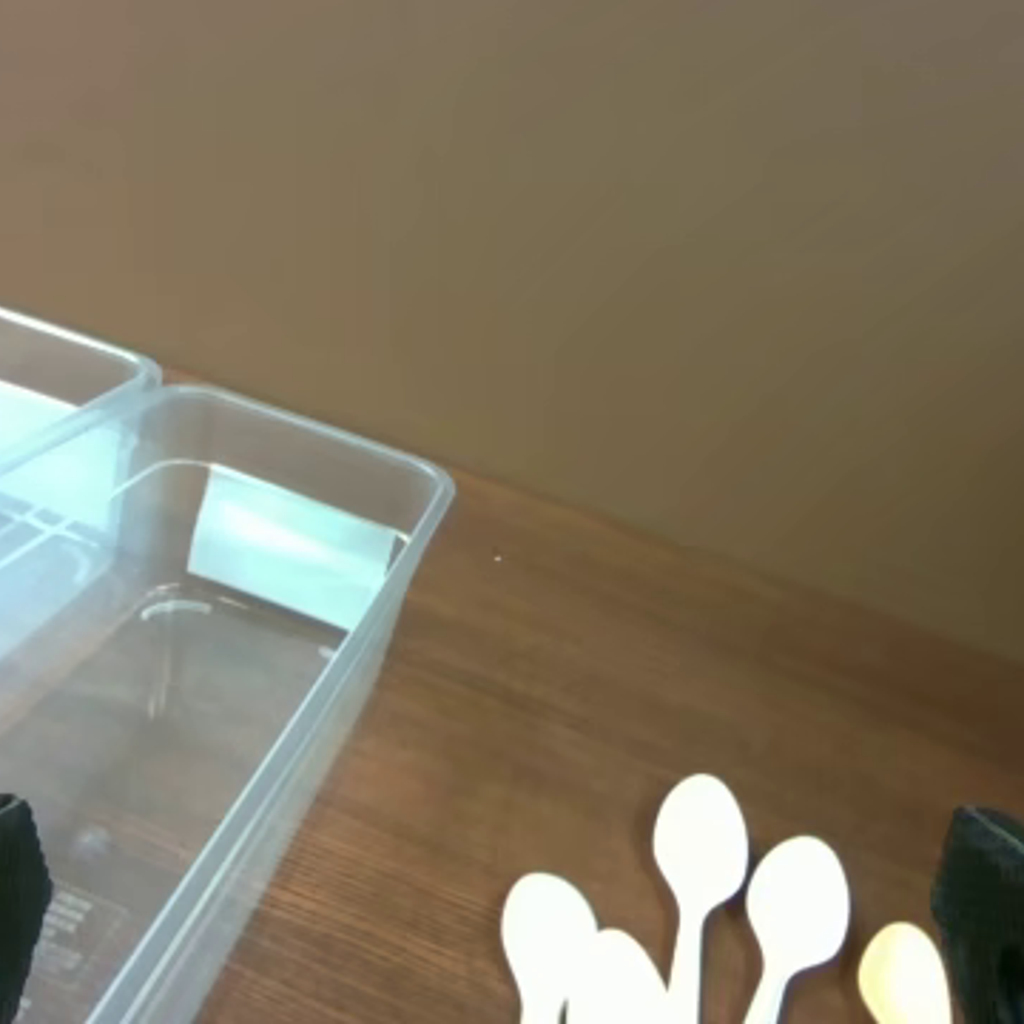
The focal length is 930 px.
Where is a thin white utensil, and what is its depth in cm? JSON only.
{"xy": [550, 925], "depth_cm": 31.8}
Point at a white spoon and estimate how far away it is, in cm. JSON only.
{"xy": [797, 905], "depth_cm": 34.9}
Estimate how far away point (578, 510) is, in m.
0.63
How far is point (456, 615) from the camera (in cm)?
47.7
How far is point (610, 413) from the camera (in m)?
0.61
